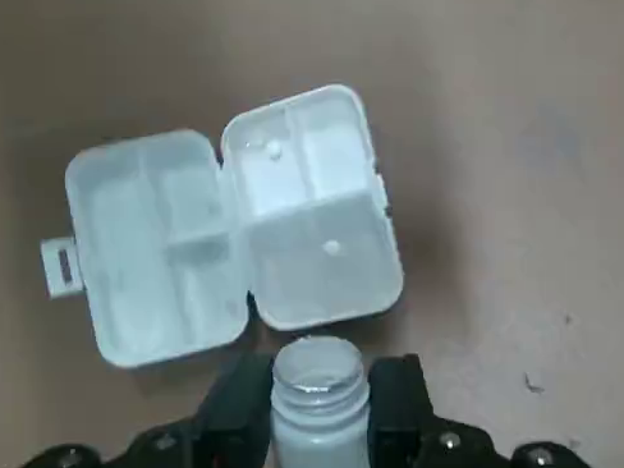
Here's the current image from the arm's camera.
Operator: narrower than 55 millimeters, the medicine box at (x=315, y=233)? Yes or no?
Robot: no
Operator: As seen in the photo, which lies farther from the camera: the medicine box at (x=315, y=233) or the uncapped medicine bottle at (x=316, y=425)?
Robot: The more distant is the medicine box.
